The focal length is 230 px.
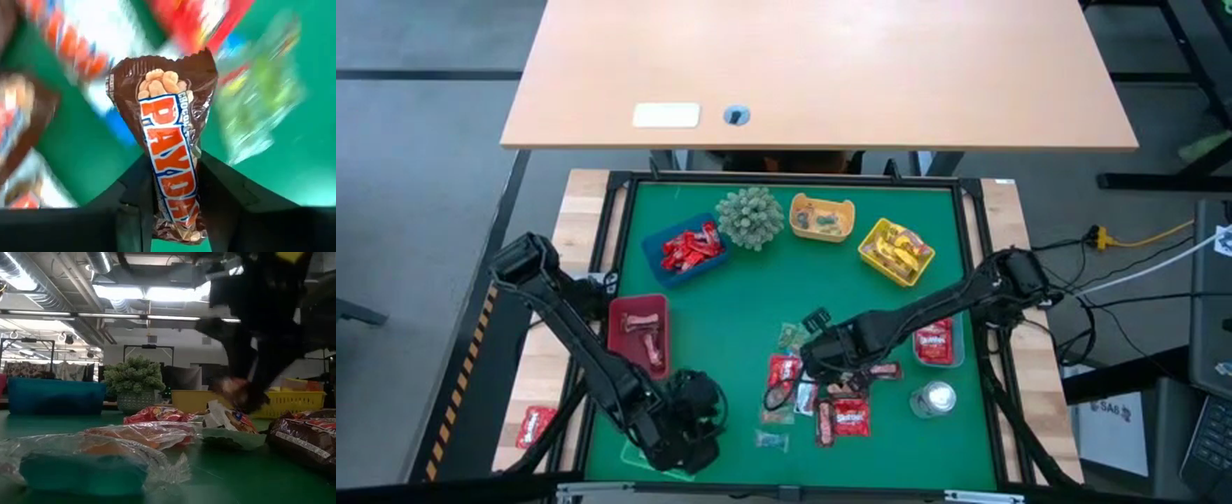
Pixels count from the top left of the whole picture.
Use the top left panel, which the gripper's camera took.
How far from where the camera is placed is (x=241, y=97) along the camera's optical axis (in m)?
0.143

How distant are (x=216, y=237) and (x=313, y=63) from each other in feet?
0.485

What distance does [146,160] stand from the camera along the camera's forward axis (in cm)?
9.0

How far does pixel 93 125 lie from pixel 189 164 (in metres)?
0.067

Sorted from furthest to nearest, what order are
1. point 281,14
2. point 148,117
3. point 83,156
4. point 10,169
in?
point 281,14
point 83,156
point 10,169
point 148,117

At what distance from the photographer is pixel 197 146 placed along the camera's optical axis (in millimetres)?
84

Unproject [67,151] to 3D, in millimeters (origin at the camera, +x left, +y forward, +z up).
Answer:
(56, 122, -14)

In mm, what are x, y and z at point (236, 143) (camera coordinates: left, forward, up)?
(-45, 154, -12)

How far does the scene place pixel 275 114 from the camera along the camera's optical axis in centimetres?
16.1

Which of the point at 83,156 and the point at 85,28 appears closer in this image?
the point at 85,28

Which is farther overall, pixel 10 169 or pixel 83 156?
pixel 83 156

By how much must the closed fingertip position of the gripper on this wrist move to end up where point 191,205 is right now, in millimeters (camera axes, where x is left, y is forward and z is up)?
(-7, -23, -12)

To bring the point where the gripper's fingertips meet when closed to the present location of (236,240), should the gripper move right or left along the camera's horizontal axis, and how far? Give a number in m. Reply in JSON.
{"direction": "right", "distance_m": 0.017}

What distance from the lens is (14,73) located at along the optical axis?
95mm

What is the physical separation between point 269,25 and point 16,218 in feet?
0.534

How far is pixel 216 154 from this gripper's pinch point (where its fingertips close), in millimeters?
56

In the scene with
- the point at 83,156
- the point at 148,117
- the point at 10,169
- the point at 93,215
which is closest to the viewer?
the point at 93,215

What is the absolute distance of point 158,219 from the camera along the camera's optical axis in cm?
9.1

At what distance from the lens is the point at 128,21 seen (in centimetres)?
10.4

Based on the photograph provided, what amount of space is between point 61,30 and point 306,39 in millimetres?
156

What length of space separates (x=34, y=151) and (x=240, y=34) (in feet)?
0.442

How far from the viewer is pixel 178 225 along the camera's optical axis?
8.9cm

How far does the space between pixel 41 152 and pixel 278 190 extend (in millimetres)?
173

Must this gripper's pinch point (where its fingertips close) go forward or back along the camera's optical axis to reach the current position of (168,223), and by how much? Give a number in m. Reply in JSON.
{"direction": "back", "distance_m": 0.020}

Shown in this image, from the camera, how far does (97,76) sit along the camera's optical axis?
10.6 centimetres

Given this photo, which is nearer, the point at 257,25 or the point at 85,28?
the point at 85,28

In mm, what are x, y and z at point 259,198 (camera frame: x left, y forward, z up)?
(-25, 64, -20)
